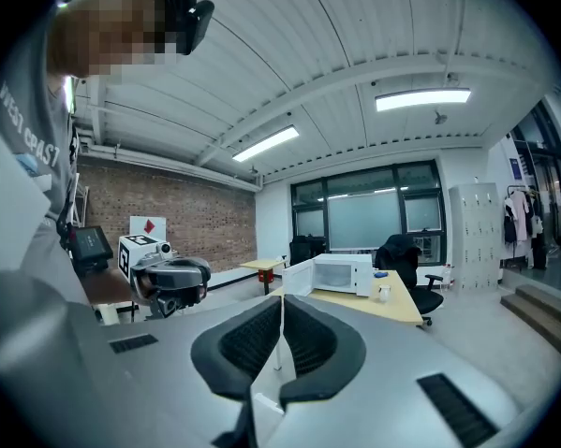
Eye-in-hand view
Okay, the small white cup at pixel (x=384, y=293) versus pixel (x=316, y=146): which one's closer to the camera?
That would be the small white cup at pixel (x=384, y=293).
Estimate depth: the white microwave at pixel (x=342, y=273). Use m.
About 1.06 m from the camera.
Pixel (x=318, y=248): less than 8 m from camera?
yep
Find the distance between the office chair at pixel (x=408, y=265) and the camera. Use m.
1.33 m from the camera.
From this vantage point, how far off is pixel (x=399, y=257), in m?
Its depth is about 1.37 m.
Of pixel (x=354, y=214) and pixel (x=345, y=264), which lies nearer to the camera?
Looks like pixel (x=345, y=264).
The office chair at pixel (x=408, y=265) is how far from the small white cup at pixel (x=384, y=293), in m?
Best guess: 1.10 m.
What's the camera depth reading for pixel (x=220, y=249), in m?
Looks like 3.27 m.
